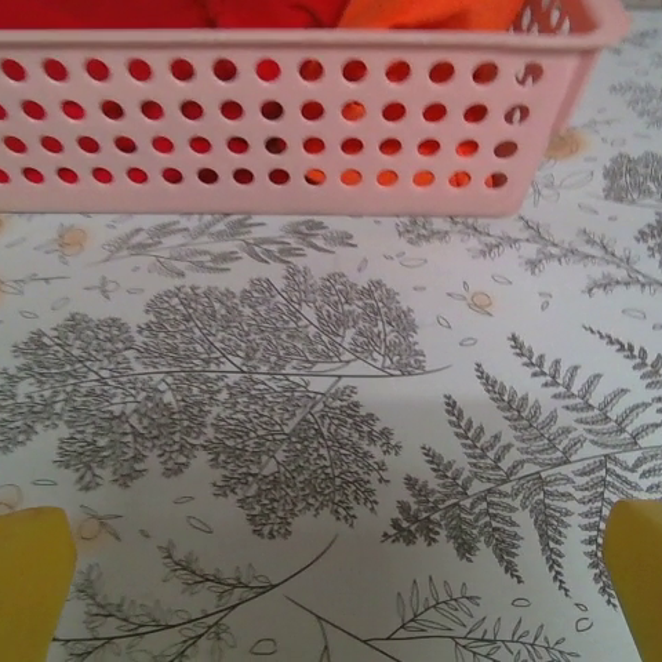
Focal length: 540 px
Left/right offset of the pink basket at [229, 138] with respect to the end effector?
[a] right 41mm
[b] left 41mm
Answer: b
Give the along-axis distance from the fingertip plane to the pink basket at [229, 138].
[a] 149mm
[b] 262mm
Answer: a
In this camera frame, is the pink basket at [229, 138] above or below where the gripper is pointing, i.e. should it move up or down?
[a] up
[b] down
Answer: a
